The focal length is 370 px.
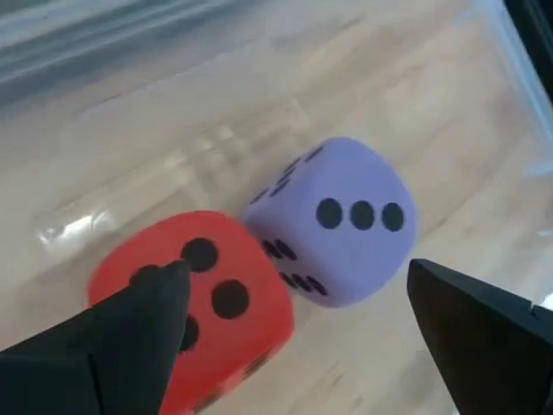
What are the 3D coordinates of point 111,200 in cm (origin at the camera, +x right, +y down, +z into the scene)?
(-10.5, -0.5, 23.4)

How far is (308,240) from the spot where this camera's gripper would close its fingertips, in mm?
88

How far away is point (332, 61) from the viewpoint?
1.036ft

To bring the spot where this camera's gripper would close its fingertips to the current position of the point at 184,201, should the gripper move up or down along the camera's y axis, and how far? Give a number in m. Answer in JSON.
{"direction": "up", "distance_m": 0.024}

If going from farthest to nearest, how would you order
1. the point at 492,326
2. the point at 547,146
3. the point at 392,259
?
1. the point at 547,146
2. the point at 392,259
3. the point at 492,326

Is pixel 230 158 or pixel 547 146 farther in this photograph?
pixel 547 146

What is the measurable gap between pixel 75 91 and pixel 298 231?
6.53 inches

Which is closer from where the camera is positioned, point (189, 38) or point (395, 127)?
point (189, 38)

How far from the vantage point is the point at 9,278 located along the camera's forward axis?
208mm

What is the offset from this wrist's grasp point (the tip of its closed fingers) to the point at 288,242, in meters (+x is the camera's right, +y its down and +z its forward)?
(-0.002, -0.001, 0.092)

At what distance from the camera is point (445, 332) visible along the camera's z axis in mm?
89

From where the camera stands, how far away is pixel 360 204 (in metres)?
0.210

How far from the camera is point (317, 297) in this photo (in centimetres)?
23.4

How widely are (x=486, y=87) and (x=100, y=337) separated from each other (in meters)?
0.442

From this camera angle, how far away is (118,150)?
23.9 centimetres

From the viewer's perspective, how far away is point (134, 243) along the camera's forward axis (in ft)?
0.561

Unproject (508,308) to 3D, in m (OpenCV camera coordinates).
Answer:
(0.046, 0.020, 0.074)

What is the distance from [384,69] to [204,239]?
252 mm

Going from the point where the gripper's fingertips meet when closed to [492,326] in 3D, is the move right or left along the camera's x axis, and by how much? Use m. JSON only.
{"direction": "right", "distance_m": 0.034}

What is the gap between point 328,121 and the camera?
1.011 feet

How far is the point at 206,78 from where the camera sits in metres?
0.268

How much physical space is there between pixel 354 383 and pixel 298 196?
0.591 ft

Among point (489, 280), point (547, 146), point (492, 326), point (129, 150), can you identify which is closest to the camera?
point (492, 326)

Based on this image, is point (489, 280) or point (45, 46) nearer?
point (45, 46)

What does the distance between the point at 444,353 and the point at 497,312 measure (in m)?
0.023

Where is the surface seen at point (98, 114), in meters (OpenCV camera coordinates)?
(-0.114, -0.059, 0.236)

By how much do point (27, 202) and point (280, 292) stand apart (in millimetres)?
158
